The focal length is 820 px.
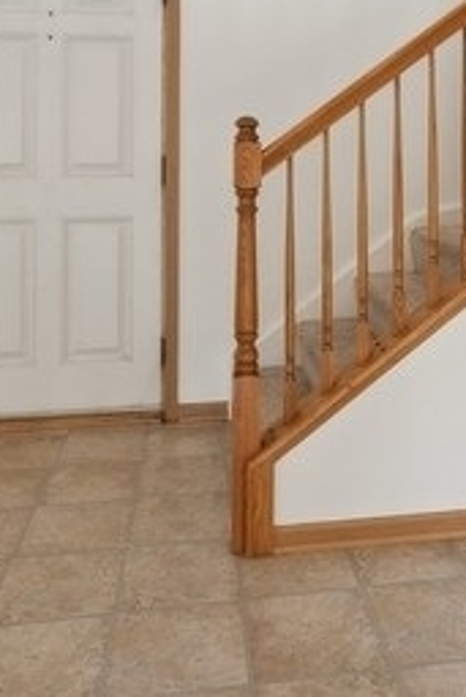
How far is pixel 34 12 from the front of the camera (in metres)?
3.29

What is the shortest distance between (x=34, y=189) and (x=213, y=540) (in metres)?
1.66

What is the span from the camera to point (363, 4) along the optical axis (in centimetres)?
336

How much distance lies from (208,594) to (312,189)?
180cm

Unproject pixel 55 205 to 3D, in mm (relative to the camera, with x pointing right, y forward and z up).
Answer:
(-742, 3487, 611)

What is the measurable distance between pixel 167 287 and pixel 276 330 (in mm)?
504

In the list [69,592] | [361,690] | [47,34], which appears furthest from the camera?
[47,34]

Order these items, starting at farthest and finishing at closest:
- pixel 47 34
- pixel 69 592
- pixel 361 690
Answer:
1. pixel 47 34
2. pixel 69 592
3. pixel 361 690

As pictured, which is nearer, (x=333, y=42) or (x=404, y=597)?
(x=404, y=597)

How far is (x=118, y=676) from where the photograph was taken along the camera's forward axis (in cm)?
207

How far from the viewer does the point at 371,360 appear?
2486mm

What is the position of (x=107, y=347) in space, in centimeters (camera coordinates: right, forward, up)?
(-52, 362, 3)

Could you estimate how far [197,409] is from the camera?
3.68m

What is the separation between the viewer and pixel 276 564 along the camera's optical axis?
8.23 ft

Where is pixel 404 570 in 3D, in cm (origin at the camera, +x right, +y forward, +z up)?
(49, 245, -60)

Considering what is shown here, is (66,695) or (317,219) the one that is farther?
(317,219)

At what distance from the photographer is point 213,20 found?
3324 millimetres

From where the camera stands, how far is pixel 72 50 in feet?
10.9

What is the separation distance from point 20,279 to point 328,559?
1.78m

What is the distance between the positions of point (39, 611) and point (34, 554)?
0.32 m

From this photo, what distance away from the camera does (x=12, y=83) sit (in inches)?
132

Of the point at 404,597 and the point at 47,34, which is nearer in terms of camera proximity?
the point at 404,597

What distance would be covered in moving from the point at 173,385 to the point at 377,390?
4.40 ft
